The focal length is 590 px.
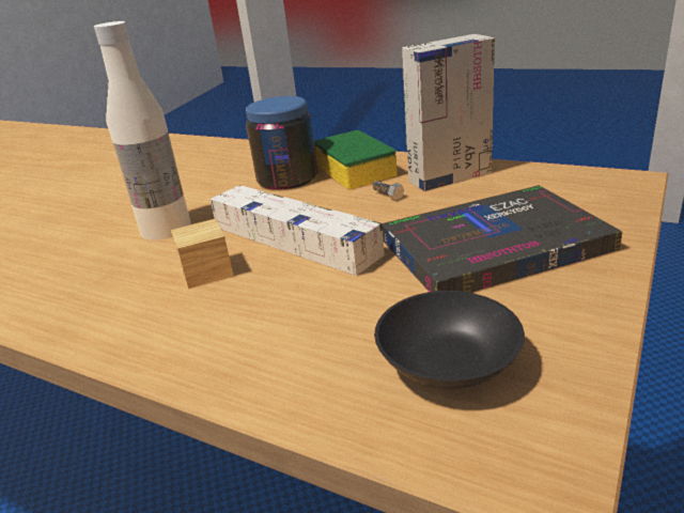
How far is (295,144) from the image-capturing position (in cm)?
74.3

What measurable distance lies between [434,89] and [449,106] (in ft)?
0.10

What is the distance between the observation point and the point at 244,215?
0.64 m

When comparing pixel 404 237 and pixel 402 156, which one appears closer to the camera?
pixel 404 237

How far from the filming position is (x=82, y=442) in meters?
1.59

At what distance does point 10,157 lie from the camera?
103.0cm

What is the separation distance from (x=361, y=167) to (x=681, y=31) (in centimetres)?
180.7

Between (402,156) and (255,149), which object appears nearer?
(255,149)

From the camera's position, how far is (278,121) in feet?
2.38

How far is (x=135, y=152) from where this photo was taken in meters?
0.62

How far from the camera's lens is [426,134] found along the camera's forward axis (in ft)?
2.25

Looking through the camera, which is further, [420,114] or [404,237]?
[420,114]

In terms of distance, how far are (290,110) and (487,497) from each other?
52.4 cm

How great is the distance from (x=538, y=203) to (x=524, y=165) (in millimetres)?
166

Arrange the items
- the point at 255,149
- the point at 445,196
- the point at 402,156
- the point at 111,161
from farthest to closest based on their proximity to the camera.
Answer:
the point at 111,161 → the point at 402,156 → the point at 255,149 → the point at 445,196

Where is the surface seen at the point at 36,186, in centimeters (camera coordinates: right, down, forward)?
(-45.9, -10.5, 88.3)

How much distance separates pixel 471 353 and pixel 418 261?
119 millimetres

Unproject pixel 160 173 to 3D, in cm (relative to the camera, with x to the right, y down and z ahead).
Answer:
(-19.9, -9.1, 64.5)

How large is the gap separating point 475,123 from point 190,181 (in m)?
0.40

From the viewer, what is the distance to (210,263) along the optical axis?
57.0cm

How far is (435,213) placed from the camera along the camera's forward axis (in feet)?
2.02

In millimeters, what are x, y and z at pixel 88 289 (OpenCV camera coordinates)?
(-257, 33, 594)

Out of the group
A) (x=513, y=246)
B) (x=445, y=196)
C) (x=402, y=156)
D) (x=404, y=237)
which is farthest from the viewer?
(x=402, y=156)
